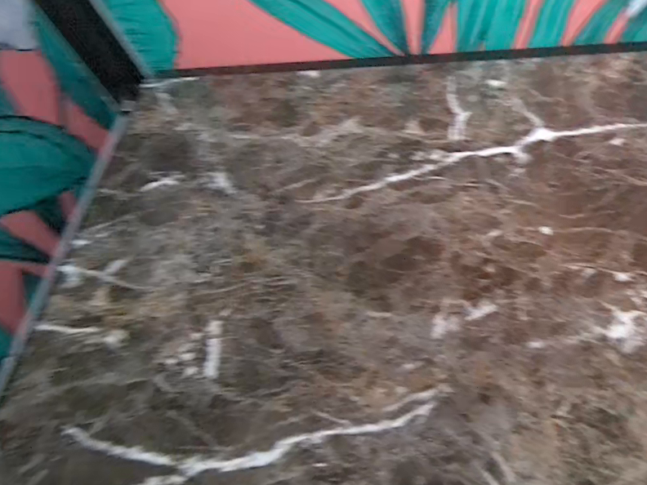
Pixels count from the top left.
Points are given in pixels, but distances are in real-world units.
**Could you work out the distance between the spot at (x=435, y=267) and the spot at (x=375, y=450)?**
118 millimetres

**distance from camera to the spot at (x=216, y=316)?**
411 millimetres

**Depth reading at the spot at (x=38, y=420)?**
412 millimetres

**how much further back is the spot at (x=355, y=86) compared to the spot at (x=375, y=450)**
166 millimetres

**Let me know whether the spot at (x=563, y=301) is farther from the camera than 200 millimetres.**
yes

**Could you estimate how far the spot at (x=225, y=270) is from the camera?**
429 millimetres

**From the camera, how far is the spot at (x=435, y=267)?**
374 millimetres

